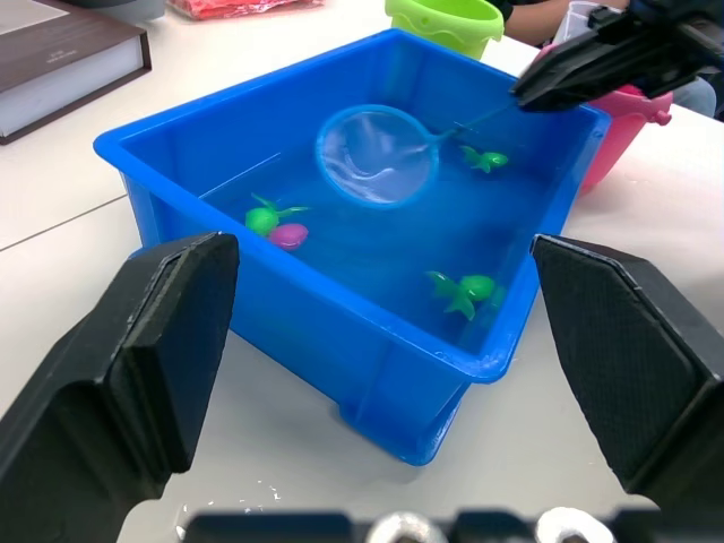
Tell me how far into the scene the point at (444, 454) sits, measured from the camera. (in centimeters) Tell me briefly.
It's 20.3 cm away.

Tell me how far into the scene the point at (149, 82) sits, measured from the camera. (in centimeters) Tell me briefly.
It's 40.5 cm away.

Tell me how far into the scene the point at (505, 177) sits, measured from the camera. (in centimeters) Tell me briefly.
It's 36.3 cm away.

